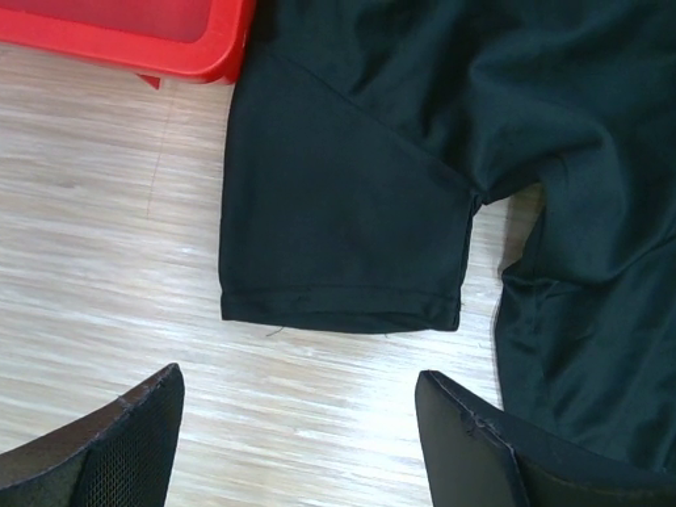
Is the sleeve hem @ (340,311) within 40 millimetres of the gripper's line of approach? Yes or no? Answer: No.
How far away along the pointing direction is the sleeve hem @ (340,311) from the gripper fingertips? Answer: 11.1 centimetres.
